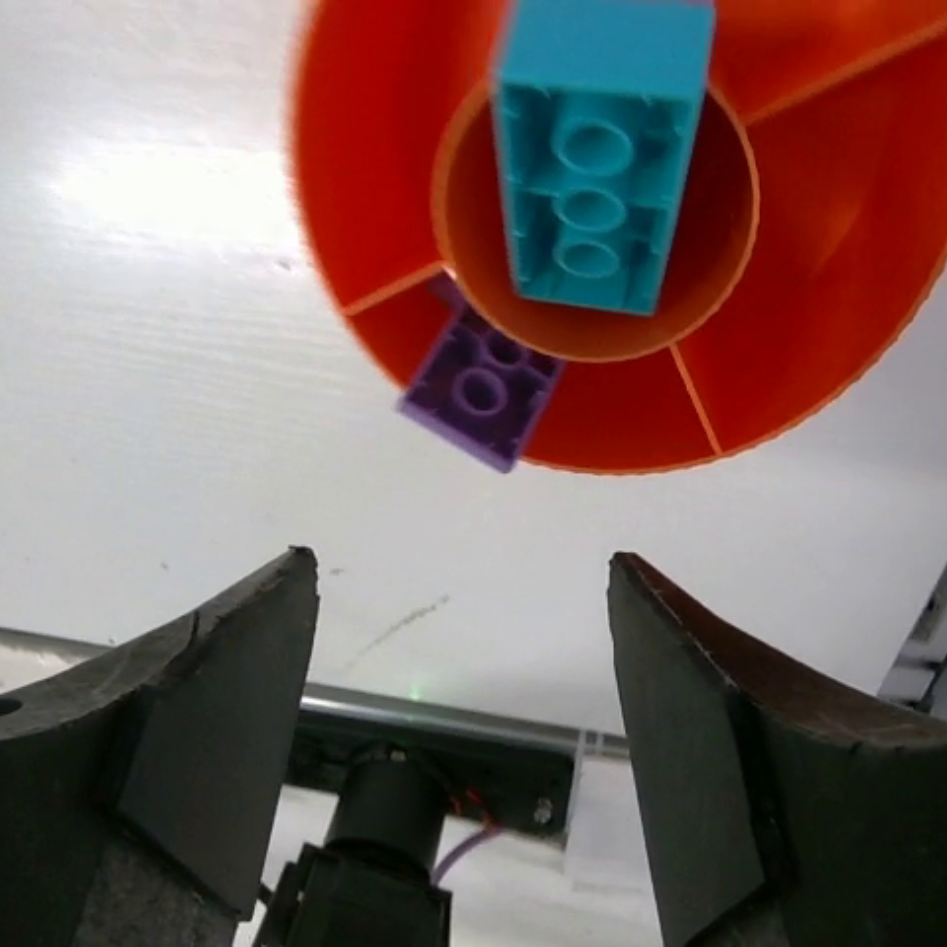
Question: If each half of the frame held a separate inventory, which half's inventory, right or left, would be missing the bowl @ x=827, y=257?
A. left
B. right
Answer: A

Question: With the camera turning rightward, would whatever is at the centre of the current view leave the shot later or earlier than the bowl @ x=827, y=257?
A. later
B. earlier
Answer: B

